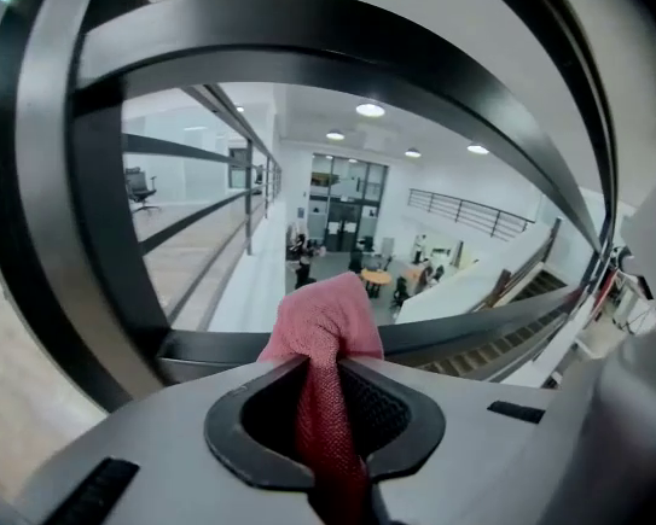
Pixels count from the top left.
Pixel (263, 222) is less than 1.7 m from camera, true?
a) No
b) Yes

a

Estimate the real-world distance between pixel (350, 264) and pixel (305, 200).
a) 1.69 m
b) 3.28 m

b

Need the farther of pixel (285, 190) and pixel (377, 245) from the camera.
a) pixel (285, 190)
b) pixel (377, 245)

b

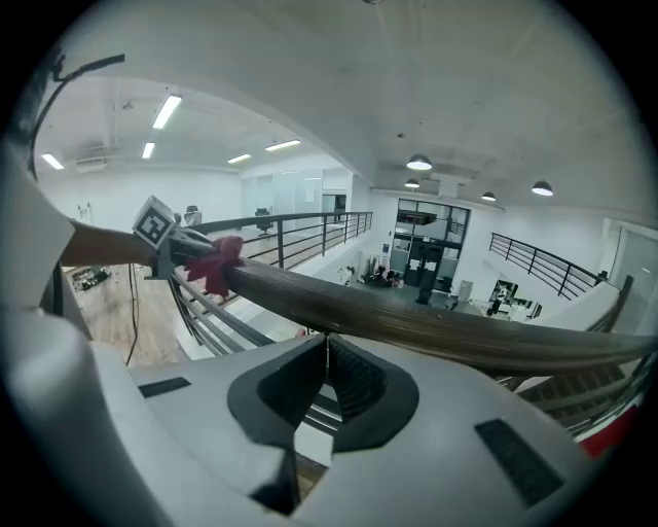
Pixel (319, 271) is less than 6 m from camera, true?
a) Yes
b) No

a

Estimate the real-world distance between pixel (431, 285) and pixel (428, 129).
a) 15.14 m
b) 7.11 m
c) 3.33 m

b

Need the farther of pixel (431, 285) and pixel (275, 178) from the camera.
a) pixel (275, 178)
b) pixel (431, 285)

b

